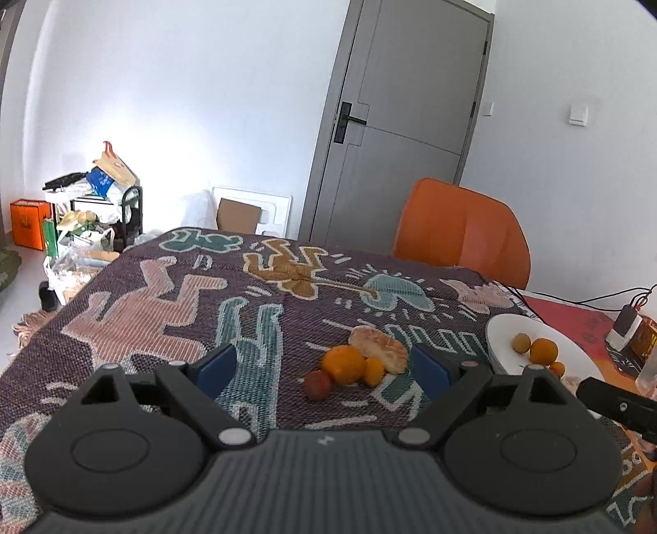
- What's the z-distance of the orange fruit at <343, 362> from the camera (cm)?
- 25.5 centimetres
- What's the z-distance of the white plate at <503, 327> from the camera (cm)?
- 35.9 centimetres
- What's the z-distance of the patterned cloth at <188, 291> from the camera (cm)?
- 34.1 centimetres
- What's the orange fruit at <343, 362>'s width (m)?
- 0.038 metres
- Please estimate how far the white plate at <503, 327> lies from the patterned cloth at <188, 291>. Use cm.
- 40.8 centimetres
